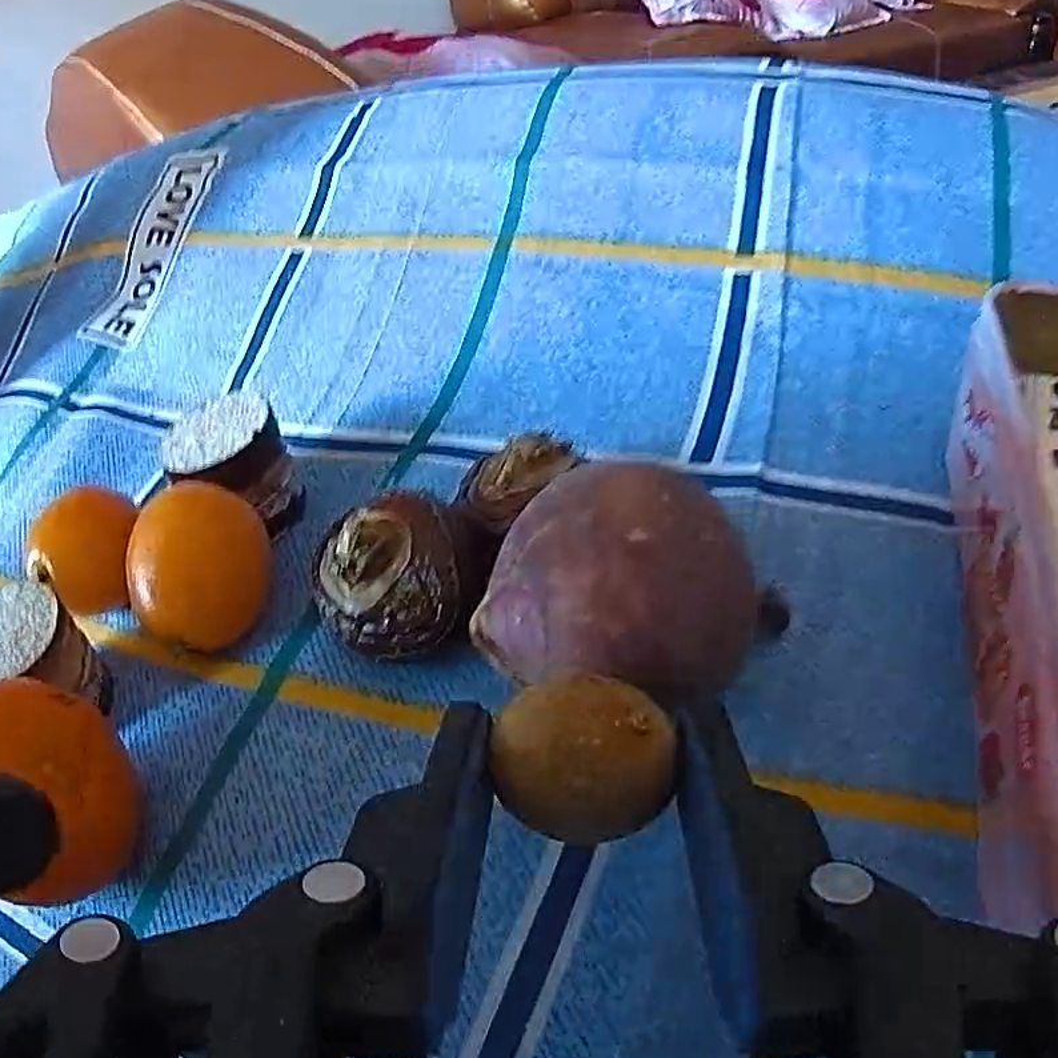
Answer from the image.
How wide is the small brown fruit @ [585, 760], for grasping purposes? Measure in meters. 0.026
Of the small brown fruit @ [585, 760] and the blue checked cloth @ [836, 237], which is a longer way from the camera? blue checked cloth
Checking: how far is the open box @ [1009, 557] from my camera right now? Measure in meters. 0.133
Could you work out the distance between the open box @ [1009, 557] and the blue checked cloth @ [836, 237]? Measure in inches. 5.2
